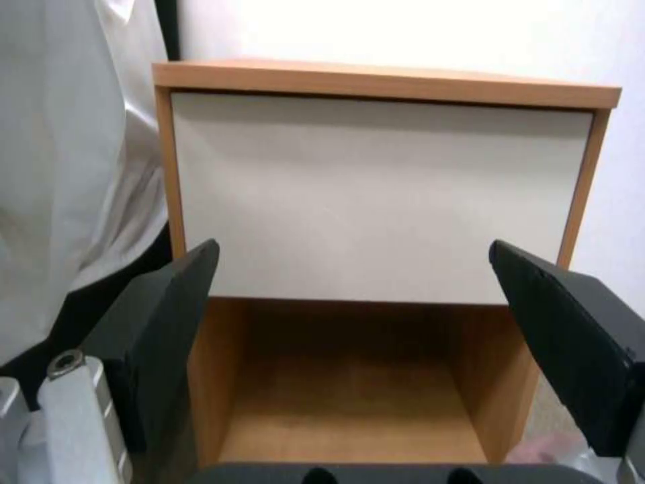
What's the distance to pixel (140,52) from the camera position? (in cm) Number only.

36.3

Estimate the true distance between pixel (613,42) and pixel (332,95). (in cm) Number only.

58.5

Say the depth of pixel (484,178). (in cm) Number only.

29.0

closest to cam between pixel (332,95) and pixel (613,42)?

pixel (332,95)

